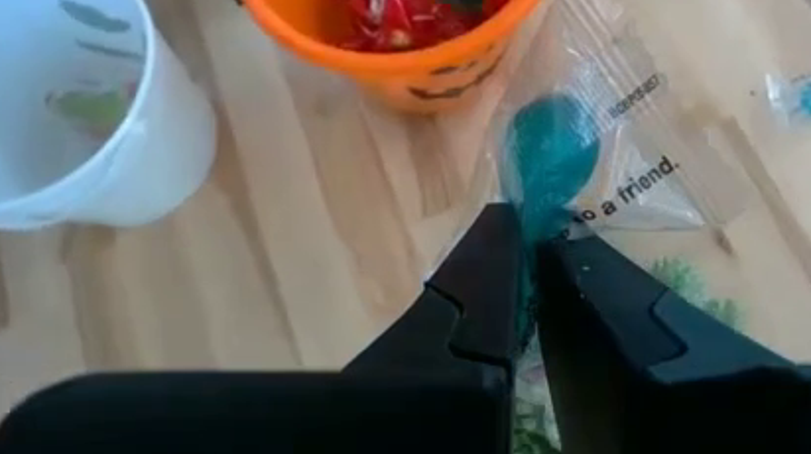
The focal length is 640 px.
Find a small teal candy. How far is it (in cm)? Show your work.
Pixel: (550, 154)
Endpoints: (519, 214), (575, 99)
Size in the image = √((575 − 519)² + (214 − 99)²) = 128 px
True size ≈ 2.1 cm
Depth = focal length × true size / size in the image = 640 × 2.1 / 128 = 10.5 cm
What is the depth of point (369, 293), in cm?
38.7
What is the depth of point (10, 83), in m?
0.389
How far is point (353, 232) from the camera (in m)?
0.401
